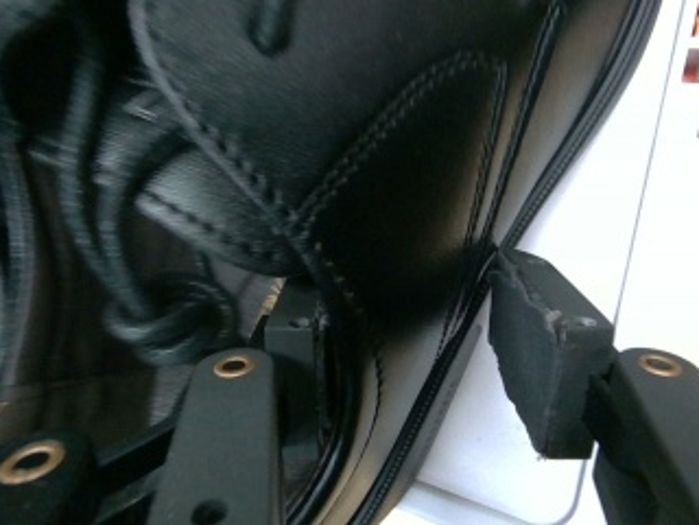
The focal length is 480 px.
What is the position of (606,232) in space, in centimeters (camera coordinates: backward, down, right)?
(-27.4, -1.8, 15.3)

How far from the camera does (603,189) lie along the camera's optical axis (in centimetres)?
27.5

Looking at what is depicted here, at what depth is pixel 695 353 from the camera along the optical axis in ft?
0.849

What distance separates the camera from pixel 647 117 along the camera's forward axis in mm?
265

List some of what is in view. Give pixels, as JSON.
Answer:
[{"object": "laces", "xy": [151, 318]}]

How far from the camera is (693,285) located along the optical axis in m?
0.259

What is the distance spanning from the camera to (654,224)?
0.880 feet

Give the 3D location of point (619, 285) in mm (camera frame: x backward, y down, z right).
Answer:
(-270, 13, 159)

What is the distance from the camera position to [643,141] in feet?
0.873

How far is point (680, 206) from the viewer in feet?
0.861

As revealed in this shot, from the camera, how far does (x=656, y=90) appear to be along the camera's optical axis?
0.861 feet
